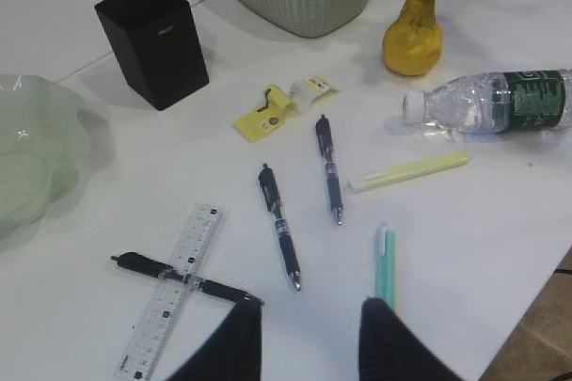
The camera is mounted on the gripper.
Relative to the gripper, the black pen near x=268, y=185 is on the left.
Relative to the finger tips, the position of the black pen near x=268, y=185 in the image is higher.
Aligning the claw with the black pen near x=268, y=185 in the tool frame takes 3.7cm to the left and 6.8cm down.
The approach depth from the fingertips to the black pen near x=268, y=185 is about 33.2cm.
